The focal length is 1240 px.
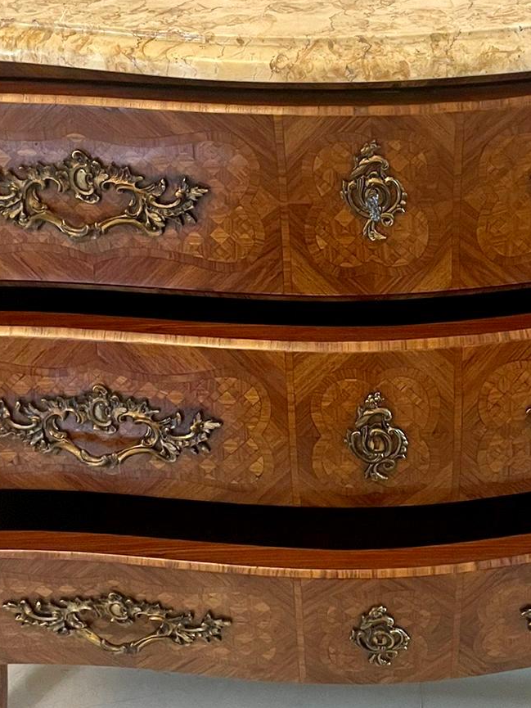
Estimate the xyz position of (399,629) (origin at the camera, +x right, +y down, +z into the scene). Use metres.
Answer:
(0.16, 0.32, 1.43)

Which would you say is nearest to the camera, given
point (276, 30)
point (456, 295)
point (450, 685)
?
point (276, 30)

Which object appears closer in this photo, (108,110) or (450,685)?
(108,110)

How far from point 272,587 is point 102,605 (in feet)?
0.70

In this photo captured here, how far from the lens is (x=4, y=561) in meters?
1.44

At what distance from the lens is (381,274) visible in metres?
1.25

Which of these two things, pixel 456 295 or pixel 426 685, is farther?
pixel 426 685

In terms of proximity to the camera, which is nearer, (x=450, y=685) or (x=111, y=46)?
(x=111, y=46)

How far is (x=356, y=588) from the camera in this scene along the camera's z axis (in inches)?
55.0

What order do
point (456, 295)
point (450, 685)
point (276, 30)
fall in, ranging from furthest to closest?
point (450, 685) > point (456, 295) > point (276, 30)

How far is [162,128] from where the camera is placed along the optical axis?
1189mm

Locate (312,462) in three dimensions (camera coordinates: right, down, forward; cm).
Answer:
(5, 12, 136)

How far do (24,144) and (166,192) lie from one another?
0.14 metres

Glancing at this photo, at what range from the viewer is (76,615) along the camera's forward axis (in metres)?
1.49

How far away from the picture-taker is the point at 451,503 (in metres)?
1.50

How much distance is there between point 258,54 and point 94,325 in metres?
0.36

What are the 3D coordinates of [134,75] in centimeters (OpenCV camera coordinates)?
(-12, -26, 118)

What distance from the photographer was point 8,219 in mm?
1264

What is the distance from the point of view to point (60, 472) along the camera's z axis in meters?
1.41

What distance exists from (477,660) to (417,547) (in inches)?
7.0

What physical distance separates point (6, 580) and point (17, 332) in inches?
12.8

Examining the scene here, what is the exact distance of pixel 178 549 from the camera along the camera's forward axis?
1.41 metres

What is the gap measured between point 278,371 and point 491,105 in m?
0.35
